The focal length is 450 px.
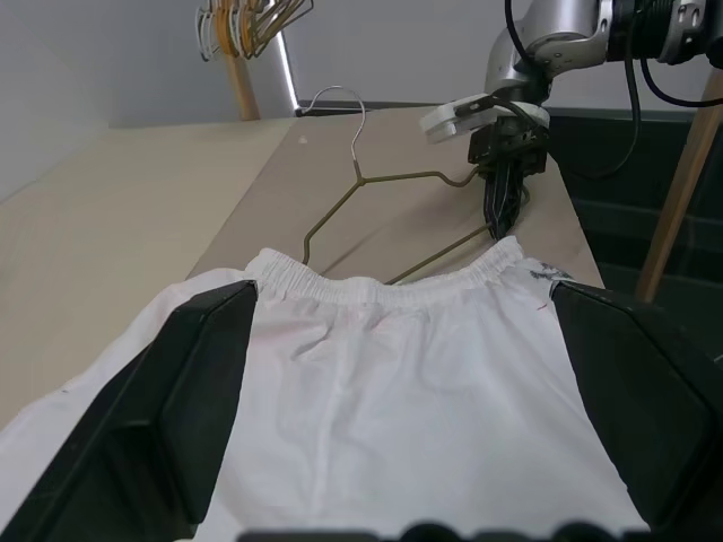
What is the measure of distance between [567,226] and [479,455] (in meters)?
0.27

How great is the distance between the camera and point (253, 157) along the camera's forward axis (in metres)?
0.66

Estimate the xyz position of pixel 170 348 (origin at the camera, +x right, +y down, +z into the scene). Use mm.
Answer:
(-30, 12, 70)

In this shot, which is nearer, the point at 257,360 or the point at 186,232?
the point at 257,360

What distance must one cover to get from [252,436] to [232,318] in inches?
8.58

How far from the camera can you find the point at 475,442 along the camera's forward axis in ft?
0.86

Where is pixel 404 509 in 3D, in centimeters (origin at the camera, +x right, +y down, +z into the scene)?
(2.4, 12.9, 23.7)

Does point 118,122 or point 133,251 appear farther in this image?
point 118,122

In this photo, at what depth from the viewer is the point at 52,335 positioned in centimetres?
39.9

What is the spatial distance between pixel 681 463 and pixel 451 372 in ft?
0.80

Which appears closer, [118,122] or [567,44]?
[567,44]

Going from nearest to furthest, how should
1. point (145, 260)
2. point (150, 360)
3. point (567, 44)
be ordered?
point (150, 360) → point (567, 44) → point (145, 260)

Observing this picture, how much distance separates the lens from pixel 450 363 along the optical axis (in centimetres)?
30.8

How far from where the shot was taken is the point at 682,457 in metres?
0.06

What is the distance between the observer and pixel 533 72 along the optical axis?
40.2 cm

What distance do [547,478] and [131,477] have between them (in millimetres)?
242

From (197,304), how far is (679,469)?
8.3cm

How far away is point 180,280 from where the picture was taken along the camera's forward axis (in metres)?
0.44

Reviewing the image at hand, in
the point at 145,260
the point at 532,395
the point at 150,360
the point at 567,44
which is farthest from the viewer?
the point at 145,260

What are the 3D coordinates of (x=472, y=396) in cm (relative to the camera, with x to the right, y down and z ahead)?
(7.3, 8.1, 28.7)

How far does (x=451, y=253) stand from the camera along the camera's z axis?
1.382 ft

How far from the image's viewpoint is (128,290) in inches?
17.28

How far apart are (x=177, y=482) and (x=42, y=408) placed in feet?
1.13
